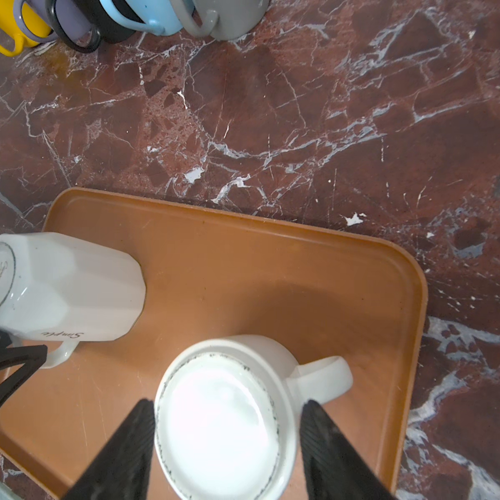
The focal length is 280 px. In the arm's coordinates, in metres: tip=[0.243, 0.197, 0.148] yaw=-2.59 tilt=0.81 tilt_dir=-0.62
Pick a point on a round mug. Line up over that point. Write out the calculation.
Round mug: at (219, 432)
Going straight down, the gripper lands at: (260, 385)
Offset right in the picture: about -0.022 m
Offset up in the picture: about -0.023 m
Picture right, in the arm's axes = (cos(yaw), sin(yaw)) = (cos(-2.59), sin(-2.59)) = (-0.852, -0.524)
Picture up, in the arm's axes = (-sin(yaw), cos(yaw)) = (0.524, -0.852)
Move = offset right * picture right + offset up * picture up = -0.022 * (-0.852, -0.524) + (-0.023) * (0.524, -0.852) = (0.007, 0.031) m
New position = tip + move = (0.243, 0.197) + (0.007, 0.031) = (0.250, 0.228) m
Distance to move = sqrt(0.007^2 + 0.031^2) = 0.032 m
Lined up before moving (within 0.02 m)? 0.032 >= 0.02, so no
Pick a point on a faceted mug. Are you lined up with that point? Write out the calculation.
Faceted mug: at (59, 286)
Going straight down, the gripper lands at: (260, 385)
Offset right in the picture: about -0.140 m
Offset up in the picture: about 0.055 m
Picture right, in the arm's axes = (cos(yaw), sin(yaw)) = (cos(-2.59), sin(-2.59)) = (-0.852, -0.524)
Picture up, in the arm's axes = (-sin(yaw), cos(yaw)) = (0.524, -0.852)
Move = offset right * picture right + offset up * picture up = -0.140 * (-0.852, -0.524) + 0.055 * (0.524, -0.852) = (0.148, 0.027) m
New position = tip + move = (0.243, 0.197) + (0.148, 0.027) = (0.391, 0.224) m
Distance to move = sqrt(0.148^2 + 0.027^2) = 0.150 m
Lined up (within 0.02 m)? 0.150 >= 0.02, so no
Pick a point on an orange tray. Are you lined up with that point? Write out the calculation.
Orange tray: at (266, 268)
Going straight down, the gripper lands at: (260, 385)
Offset right in the picture: about -0.012 m, ignoring height (the point only appears right of the landing spot because of the viewpoint)
Offset up in the picture: about 0.073 m
Picture right, in the arm's axes = (cos(yaw), sin(yaw)) = (cos(-2.59), sin(-2.59)) = (-0.852, -0.524)
Picture up, in the arm's axes = (-sin(yaw), cos(yaw)) = (0.524, -0.852)
Move = offset right * picture right + offset up * picture up = -0.012 * (-0.852, -0.524) + 0.073 * (0.524, -0.852) = (0.048, -0.056) m
New position = tip + move = (0.243, 0.197) + (0.048, -0.056) = (0.291, 0.141) m
Distance to move = sqrt(0.048^2 + (-0.056)^2) = 0.074 m
Lined up (within 0.02 m)? 0.074 >= 0.02, so no
